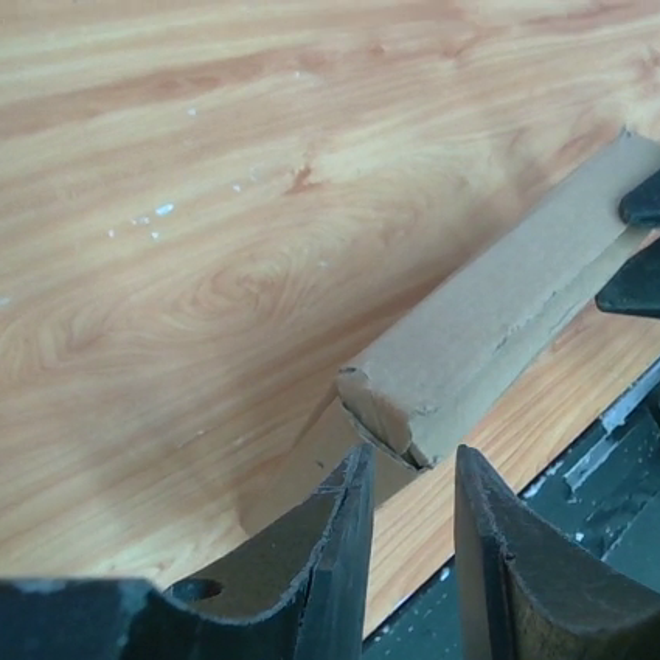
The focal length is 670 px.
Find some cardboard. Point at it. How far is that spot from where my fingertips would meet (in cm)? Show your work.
Where the fingertips would meet: at (412, 458), depth: about 14.9 cm
Cardboard: at (418, 389), depth: about 18.1 cm
Forward = object depth - fingertip depth = 18.1 - 14.9 = 3.2 cm
Right of the fingertips: about 0.1 cm
Down from the fingertips: about -1.5 cm
Straight-line distance = sqrt(forward^2 + right^2 + down^2) = sqrt(3.2^2 + 0.1^2 + (-1.5)^2) = 3.5 cm
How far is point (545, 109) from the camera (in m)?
0.47
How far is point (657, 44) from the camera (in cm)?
59.2
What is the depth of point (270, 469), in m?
0.30
